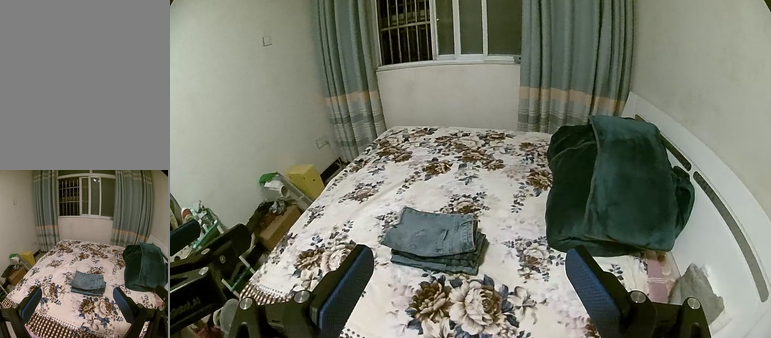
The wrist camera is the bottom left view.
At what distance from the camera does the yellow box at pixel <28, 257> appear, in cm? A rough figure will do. 177 cm
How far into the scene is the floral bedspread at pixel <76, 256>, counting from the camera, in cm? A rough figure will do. 139 cm
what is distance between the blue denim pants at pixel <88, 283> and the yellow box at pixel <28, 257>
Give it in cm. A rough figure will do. 158 cm
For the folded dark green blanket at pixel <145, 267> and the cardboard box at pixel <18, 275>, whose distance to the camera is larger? the cardboard box
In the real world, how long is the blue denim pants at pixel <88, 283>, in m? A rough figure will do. 0.33 m
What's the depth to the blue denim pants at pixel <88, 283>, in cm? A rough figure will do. 82 cm
